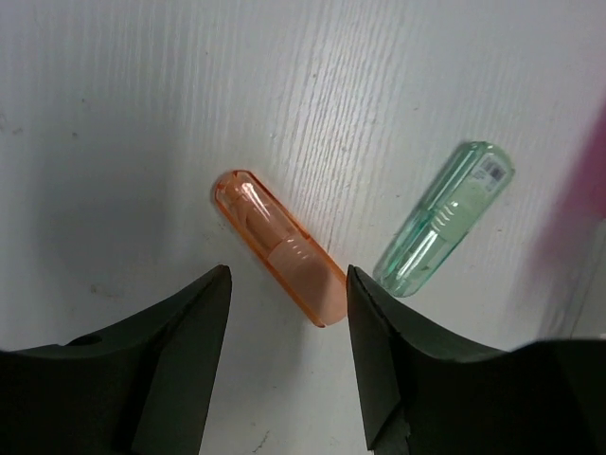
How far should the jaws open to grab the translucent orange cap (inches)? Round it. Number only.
1
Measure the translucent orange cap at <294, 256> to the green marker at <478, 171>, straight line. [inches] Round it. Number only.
4
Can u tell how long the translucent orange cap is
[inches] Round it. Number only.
3
